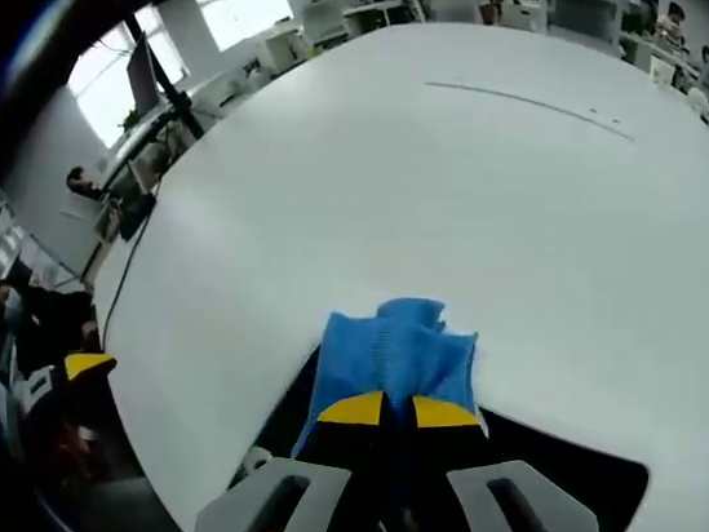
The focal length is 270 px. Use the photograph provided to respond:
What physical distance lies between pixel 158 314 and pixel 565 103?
21.29 inches

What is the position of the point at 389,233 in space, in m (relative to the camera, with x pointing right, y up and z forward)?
(0.024, 0.023, 0.191)

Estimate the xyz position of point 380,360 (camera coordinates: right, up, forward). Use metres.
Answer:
(0.011, -0.042, 0.115)

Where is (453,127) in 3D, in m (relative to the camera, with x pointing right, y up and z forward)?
(0.097, 0.143, 0.239)

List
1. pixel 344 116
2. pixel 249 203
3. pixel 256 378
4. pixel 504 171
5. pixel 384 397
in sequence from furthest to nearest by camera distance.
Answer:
pixel 344 116
pixel 249 203
pixel 504 171
pixel 256 378
pixel 384 397

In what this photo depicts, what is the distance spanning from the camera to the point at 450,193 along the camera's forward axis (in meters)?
0.19

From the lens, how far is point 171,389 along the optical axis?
181 mm

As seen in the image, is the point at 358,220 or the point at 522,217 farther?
the point at 358,220

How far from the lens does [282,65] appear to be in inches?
135.25

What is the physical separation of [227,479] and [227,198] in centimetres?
28.2

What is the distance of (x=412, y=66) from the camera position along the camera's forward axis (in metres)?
0.37

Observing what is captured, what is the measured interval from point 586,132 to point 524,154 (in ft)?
0.36

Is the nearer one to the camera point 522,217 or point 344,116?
point 522,217

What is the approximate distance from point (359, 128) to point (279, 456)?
0.31 meters

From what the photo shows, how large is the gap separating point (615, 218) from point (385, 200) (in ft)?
0.63

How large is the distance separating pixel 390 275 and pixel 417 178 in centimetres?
9.1

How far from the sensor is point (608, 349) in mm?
101

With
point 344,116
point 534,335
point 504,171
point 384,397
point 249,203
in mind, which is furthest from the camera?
point 344,116

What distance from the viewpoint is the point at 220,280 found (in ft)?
0.73

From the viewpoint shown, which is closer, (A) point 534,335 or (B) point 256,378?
(A) point 534,335

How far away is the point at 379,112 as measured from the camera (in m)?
0.29

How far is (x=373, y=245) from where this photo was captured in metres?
0.19

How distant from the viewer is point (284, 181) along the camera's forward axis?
0.876 feet
